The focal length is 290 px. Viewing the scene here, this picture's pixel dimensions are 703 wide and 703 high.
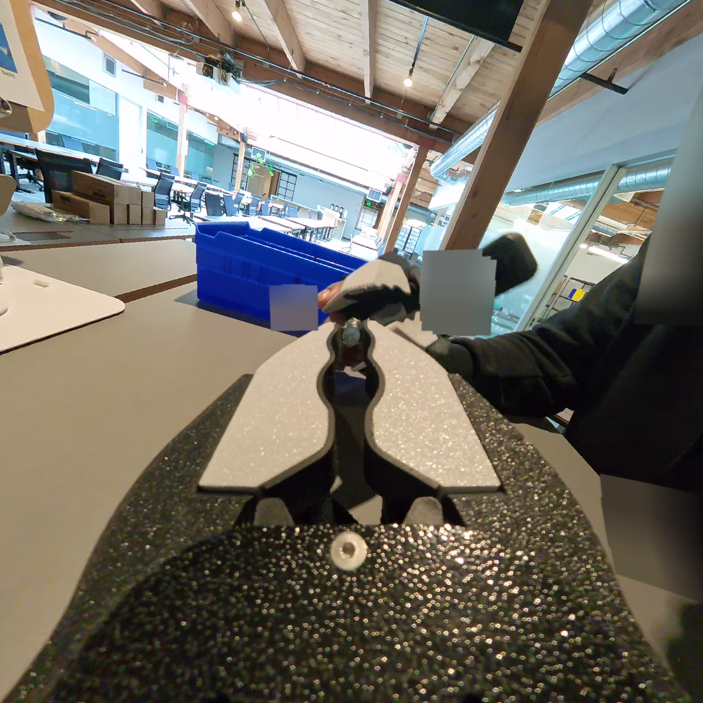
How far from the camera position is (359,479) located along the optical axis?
221mm

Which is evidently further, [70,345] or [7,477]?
[70,345]

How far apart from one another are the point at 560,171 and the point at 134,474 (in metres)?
4.413

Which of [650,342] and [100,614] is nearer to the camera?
[100,614]

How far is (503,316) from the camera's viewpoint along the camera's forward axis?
3.484 metres

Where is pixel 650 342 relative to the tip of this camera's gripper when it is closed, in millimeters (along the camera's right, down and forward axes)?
(313, 0, 164)

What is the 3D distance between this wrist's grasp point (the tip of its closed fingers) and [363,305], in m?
0.081

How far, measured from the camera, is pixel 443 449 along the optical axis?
72 mm

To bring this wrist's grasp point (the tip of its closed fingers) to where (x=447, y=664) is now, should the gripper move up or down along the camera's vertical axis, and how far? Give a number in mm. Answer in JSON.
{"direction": "down", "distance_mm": 51}

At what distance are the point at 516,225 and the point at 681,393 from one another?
4.502 m

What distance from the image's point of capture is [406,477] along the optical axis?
67mm

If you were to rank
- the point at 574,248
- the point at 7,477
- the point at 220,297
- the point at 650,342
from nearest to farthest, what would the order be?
the point at 7,477 < the point at 650,342 < the point at 220,297 < the point at 574,248

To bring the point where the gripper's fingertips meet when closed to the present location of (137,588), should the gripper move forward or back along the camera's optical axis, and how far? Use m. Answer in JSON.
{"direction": "back", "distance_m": 0.096}

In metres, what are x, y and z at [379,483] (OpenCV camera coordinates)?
(0.007, 0.033, 0.073)

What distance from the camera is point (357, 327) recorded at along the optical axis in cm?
13.0

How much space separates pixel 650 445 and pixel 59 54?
8.588m

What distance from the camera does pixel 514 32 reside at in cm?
293.7

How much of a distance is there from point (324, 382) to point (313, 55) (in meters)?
6.670

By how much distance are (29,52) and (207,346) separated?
335mm

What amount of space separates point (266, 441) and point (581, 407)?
44.1 cm

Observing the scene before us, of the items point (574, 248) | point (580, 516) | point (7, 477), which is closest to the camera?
point (580, 516)

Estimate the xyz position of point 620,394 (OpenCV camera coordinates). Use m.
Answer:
(0.300, 0.048, 0.329)

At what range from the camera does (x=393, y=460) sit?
6.9cm

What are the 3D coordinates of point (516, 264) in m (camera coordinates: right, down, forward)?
(0.131, -0.069, 0.235)

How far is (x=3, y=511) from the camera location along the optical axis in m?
0.137

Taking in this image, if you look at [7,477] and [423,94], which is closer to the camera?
[7,477]

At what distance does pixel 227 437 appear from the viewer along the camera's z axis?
74 millimetres
